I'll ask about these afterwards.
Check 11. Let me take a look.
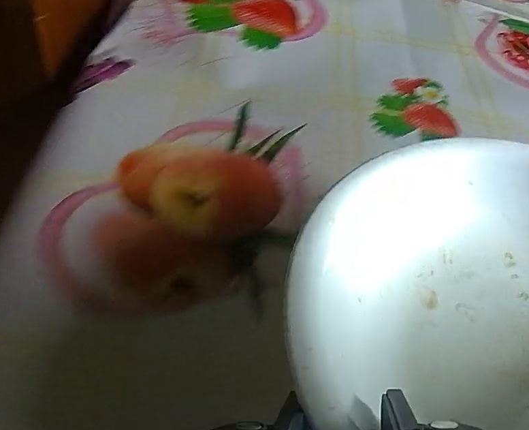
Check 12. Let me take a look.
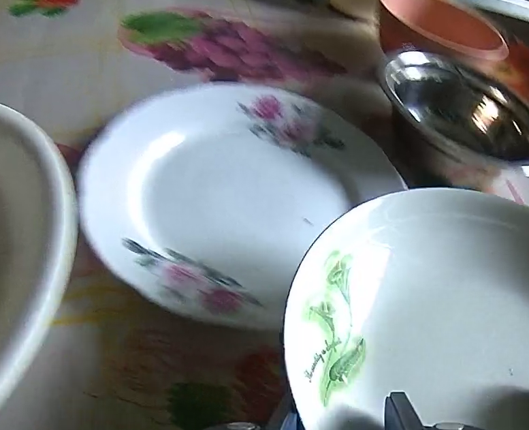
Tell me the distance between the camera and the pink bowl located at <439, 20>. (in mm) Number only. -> 434
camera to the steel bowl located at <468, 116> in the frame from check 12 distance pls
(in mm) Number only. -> 353
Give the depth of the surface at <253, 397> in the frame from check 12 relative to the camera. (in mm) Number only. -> 202
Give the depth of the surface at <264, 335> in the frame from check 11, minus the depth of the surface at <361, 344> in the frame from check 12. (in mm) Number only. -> 87
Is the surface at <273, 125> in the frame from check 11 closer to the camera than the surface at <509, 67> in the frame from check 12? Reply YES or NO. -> YES
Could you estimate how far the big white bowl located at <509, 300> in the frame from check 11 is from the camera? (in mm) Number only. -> 188
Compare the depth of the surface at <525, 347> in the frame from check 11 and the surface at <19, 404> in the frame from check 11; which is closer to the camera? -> surface at <525, 347> in the frame from check 11
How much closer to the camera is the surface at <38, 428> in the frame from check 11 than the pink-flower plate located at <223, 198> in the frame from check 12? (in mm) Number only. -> 65
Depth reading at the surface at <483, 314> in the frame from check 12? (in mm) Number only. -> 178
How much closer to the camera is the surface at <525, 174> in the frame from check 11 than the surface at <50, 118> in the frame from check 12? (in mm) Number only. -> 103
